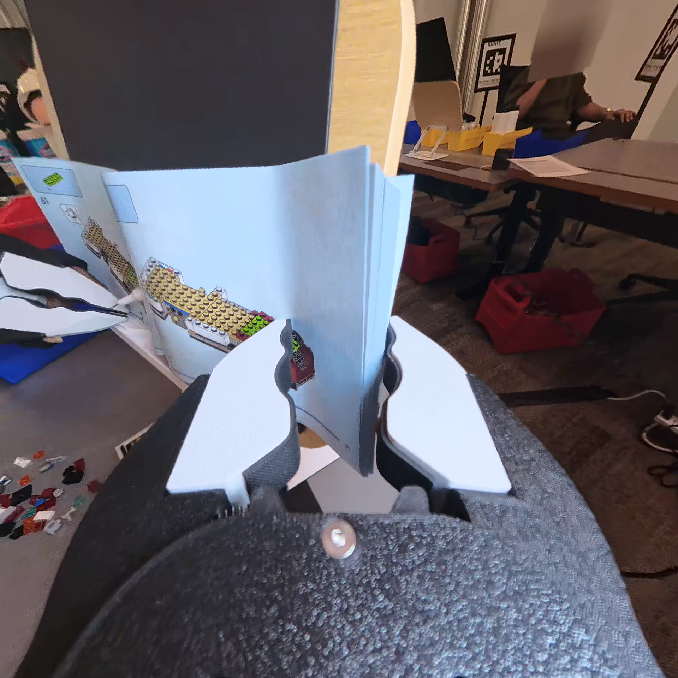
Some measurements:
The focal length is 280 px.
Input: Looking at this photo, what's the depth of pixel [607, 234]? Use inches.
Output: approximately 88.9 in
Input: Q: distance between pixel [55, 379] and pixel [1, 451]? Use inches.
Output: approximately 4.7 in
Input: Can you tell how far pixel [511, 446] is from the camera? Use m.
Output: approximately 0.070 m
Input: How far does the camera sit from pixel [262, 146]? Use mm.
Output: approximately 123 mm
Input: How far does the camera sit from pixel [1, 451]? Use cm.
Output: approximately 35.9 cm
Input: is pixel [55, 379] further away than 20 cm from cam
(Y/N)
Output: Y
